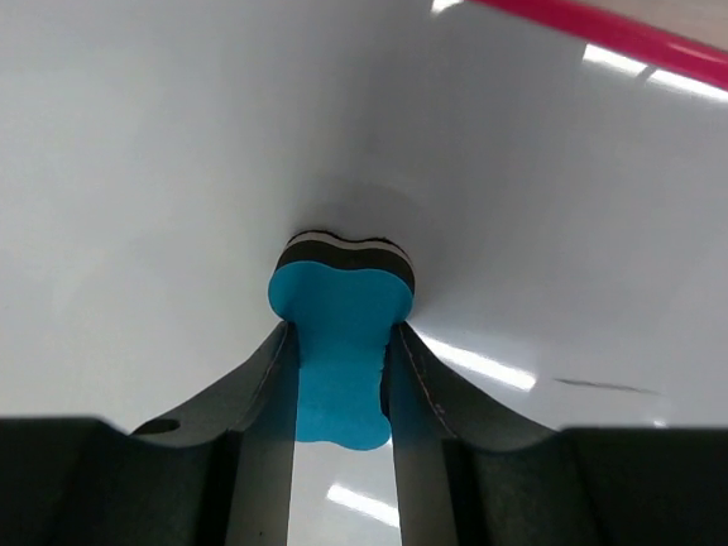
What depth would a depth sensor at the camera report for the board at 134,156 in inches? around 6.2 in
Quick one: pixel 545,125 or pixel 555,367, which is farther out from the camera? pixel 555,367
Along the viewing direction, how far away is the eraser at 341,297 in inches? around 5.1 in
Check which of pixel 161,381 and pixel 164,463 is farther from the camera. pixel 161,381
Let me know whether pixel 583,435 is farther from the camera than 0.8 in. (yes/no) yes
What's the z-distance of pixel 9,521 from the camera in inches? around 1.1 in
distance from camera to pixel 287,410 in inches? around 4.4 in
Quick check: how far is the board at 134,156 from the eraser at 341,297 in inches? around 3.5 in
